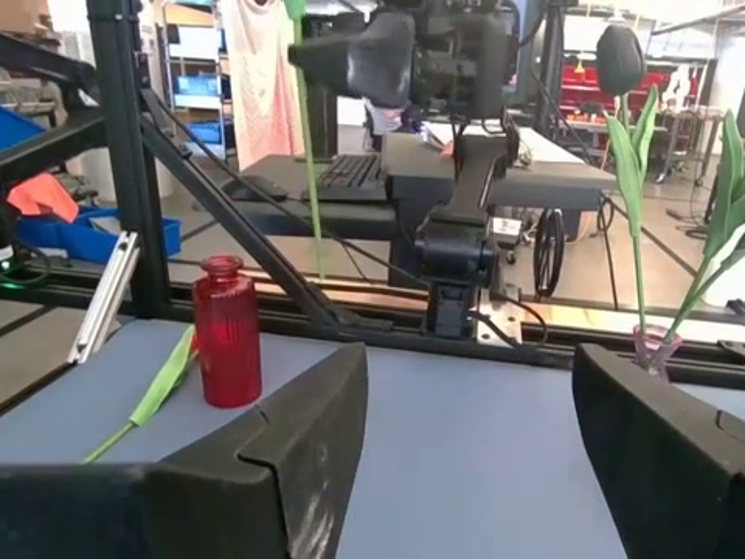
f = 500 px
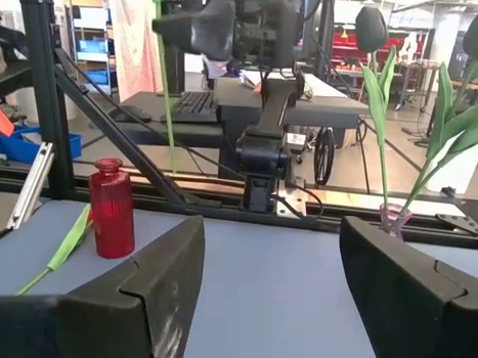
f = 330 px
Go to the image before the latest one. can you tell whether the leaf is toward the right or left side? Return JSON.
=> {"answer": "right"}
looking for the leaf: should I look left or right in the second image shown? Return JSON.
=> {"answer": "right"}
